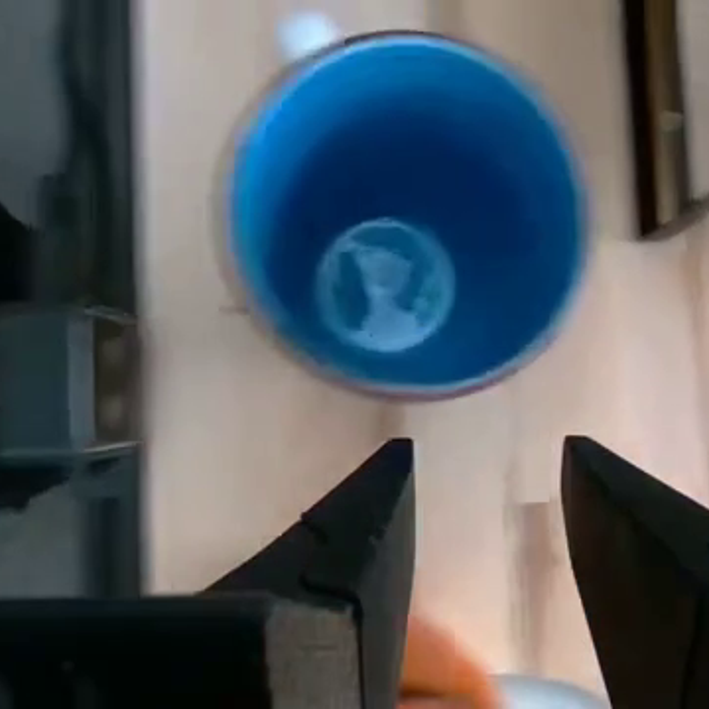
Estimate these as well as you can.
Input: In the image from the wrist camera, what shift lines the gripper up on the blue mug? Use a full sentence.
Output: The sideways and vertical offset from the gripper's axis to the blue mug is 2.1cm to the left and 1.1cm up.
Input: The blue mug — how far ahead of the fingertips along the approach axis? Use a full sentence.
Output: Depth-wise, along the approach, the blue mug lies in front of the fingers by 15.2cm.
